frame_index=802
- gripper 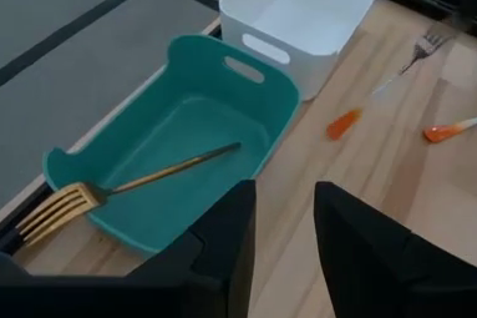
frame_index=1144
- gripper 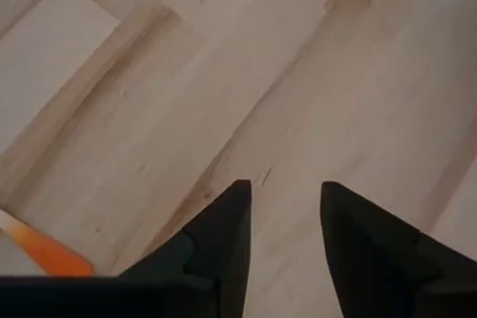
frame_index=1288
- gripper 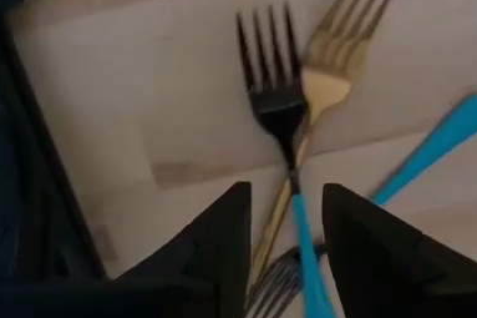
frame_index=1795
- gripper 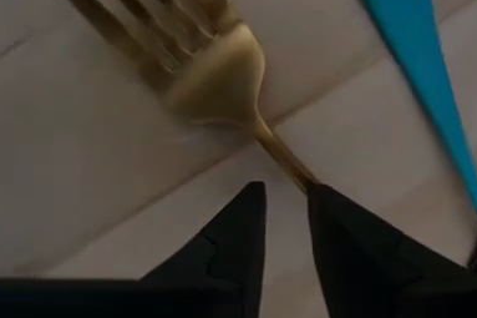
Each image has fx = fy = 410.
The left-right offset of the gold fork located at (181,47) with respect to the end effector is 1.1 inches to the left.
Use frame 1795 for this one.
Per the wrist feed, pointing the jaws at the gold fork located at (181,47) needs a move up.
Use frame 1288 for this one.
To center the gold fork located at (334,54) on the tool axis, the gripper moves 1.1 inches to the right and 1.0 inches up.
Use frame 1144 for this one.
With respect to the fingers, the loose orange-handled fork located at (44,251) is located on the left.
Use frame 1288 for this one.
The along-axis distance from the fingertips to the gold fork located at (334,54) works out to 4.1 inches.
